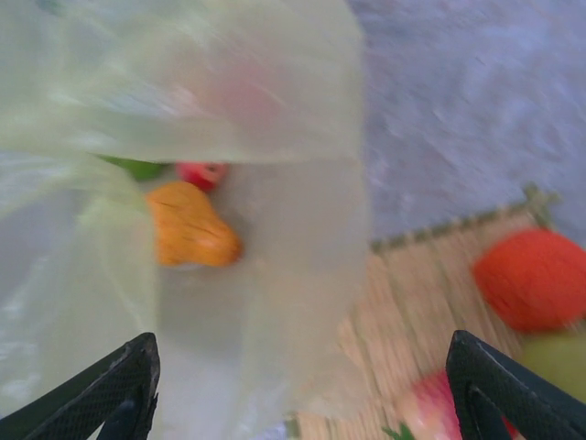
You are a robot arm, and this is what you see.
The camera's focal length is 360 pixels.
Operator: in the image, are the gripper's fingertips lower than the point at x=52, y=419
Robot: Nope
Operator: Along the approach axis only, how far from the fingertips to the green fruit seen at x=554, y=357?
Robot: 7 centimeters
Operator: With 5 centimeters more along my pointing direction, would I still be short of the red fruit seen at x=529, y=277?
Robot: Yep
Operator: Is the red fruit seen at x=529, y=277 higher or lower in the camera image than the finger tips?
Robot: Higher
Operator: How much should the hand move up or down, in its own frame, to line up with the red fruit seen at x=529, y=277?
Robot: 4 centimeters down
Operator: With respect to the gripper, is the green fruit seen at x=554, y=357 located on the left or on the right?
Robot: Right
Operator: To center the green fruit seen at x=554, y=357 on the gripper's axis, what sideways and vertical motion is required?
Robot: 13 centimeters right; 7 centimeters down
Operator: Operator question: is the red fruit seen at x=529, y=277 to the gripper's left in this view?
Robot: Nope
